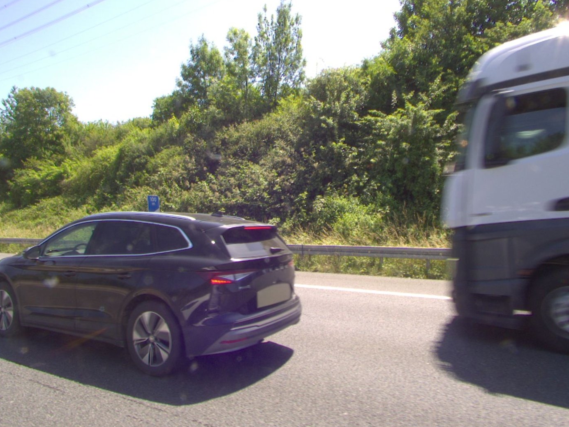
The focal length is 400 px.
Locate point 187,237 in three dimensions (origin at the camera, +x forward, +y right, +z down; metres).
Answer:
(4.17, -1.02, 0.24)

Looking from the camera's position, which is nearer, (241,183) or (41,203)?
(241,183)

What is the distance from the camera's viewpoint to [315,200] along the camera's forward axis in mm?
17434

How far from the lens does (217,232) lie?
3.88m

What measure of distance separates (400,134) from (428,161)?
5.41 feet

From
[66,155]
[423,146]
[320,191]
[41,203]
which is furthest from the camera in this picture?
[66,155]

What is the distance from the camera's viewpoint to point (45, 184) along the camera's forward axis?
3006cm

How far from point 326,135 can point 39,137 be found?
29.7 metres

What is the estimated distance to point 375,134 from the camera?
1864 cm

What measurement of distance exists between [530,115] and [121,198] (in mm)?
23384

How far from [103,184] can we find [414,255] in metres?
22.2

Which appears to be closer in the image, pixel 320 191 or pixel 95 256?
pixel 95 256

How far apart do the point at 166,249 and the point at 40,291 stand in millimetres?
1888

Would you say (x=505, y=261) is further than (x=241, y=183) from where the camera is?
No

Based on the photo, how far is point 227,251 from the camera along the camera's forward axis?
371cm

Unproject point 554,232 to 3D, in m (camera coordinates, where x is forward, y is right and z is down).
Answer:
(4.81, 3.04, 0.21)

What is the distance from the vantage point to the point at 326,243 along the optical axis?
13.9 meters

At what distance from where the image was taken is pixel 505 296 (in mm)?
4973

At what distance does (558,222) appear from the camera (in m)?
4.85

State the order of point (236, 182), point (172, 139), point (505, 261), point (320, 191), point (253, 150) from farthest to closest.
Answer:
point (172, 139)
point (253, 150)
point (236, 182)
point (320, 191)
point (505, 261)

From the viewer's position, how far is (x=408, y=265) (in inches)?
479

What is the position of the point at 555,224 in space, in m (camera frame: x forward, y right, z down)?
(4.86, 3.08, 0.13)

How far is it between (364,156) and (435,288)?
9.20 m
